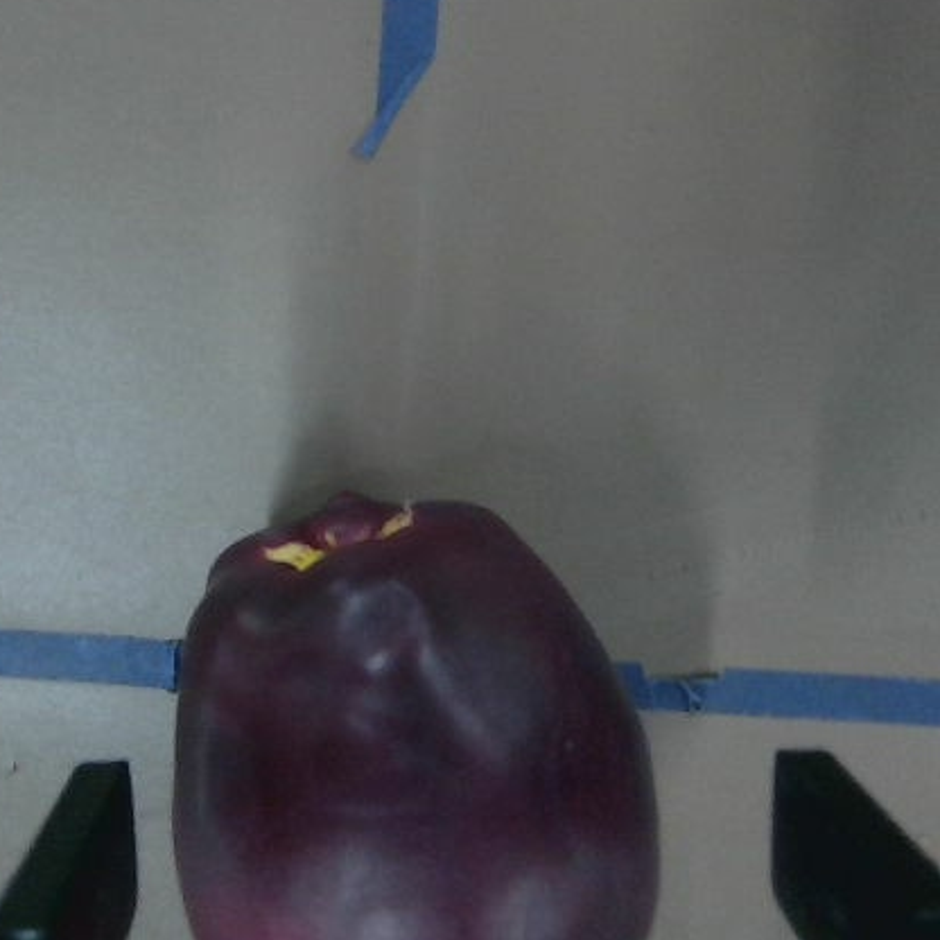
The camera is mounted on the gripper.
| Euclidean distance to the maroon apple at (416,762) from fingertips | 1.9 centimeters. |
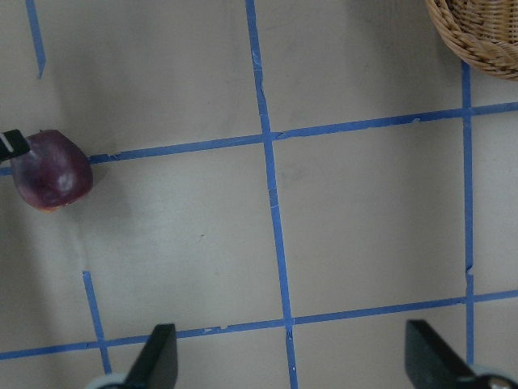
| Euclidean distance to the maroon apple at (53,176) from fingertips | 33.4 centimeters. |
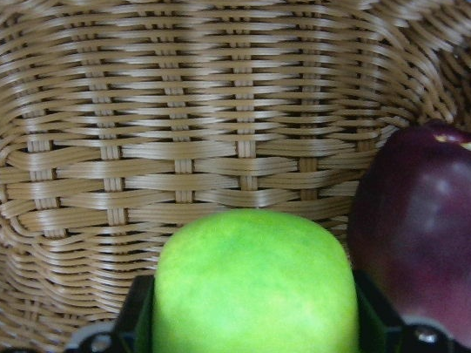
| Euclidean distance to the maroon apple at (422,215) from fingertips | 7.2 centimeters. |
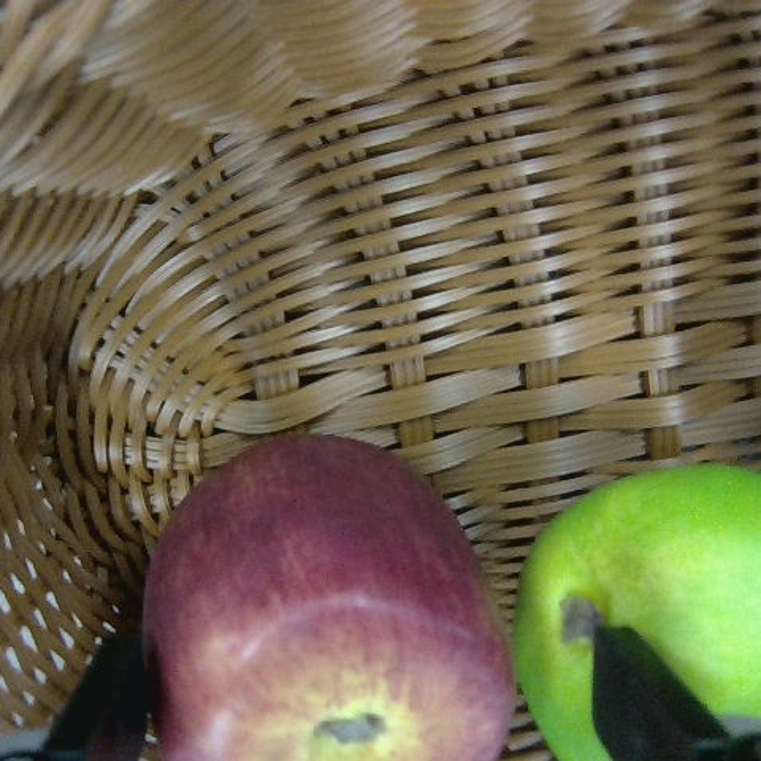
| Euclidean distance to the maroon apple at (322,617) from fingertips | 3.8 centimeters. |
